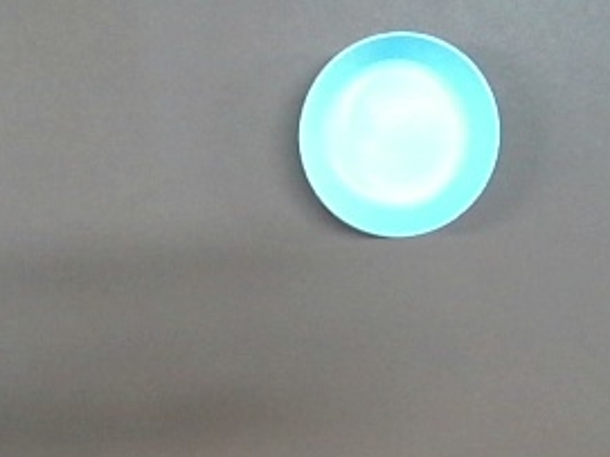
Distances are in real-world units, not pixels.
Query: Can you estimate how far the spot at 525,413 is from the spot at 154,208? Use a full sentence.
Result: In the real scene, the spot at 154,208 and the spot at 525,413 are separated by 288 millimeters, point to point.
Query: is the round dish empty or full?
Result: it looks empty
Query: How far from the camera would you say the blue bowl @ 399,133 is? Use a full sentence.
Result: Looking through the camera, the blue bowl @ 399,133 is about 570 millimeters away.
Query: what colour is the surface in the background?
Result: the surface is a brownish grey.
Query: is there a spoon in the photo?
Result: no, there's no spoon in view.
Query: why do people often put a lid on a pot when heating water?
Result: a lid keeps the heat in so the water boils faster.
